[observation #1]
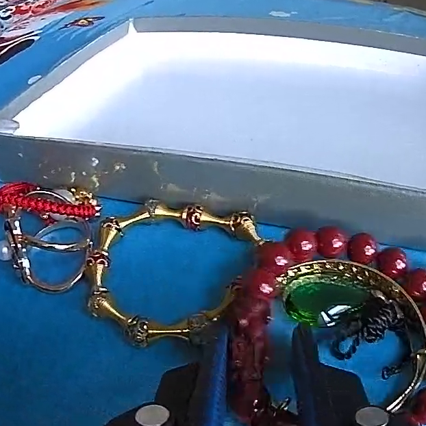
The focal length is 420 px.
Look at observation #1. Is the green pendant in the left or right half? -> right
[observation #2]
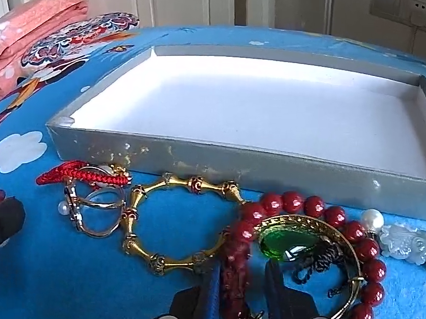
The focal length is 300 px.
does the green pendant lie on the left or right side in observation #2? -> right
